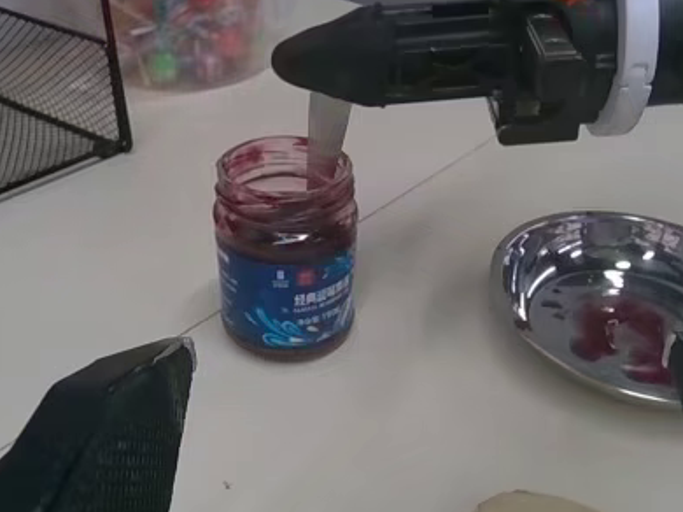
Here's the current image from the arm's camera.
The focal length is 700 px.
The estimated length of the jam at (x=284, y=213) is nine centimetres.
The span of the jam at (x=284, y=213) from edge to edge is five centimetres.
